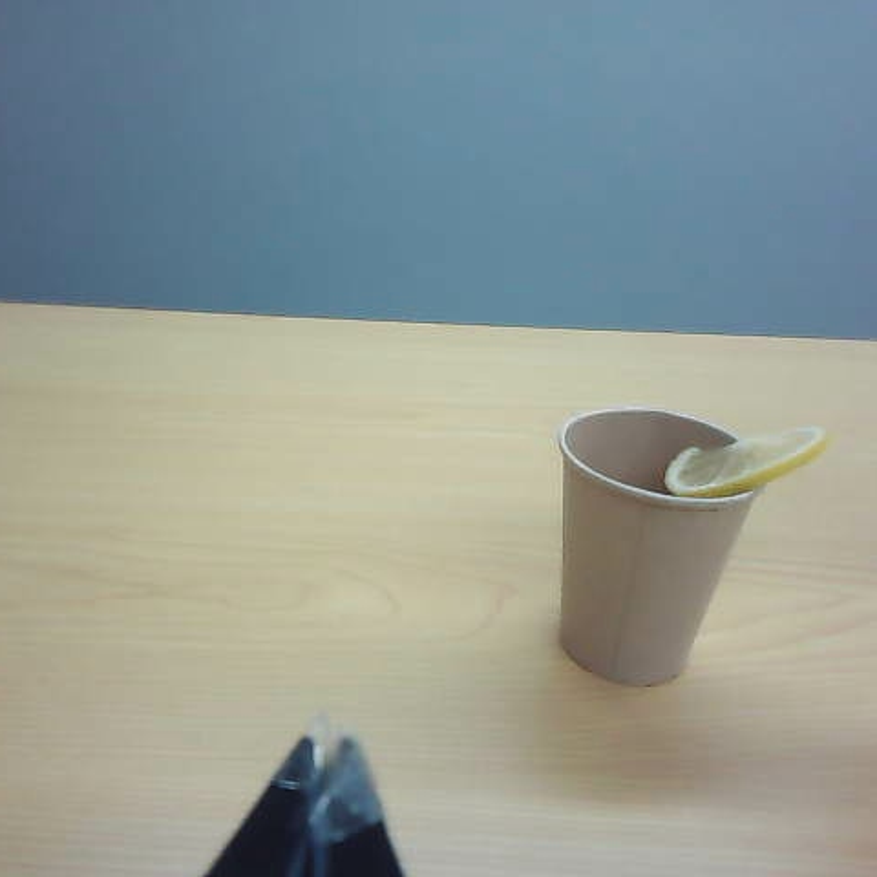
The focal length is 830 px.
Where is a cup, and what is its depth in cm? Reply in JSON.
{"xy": [645, 549], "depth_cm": 29.6}
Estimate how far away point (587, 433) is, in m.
0.341
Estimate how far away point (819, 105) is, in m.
0.646
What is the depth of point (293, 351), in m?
0.656
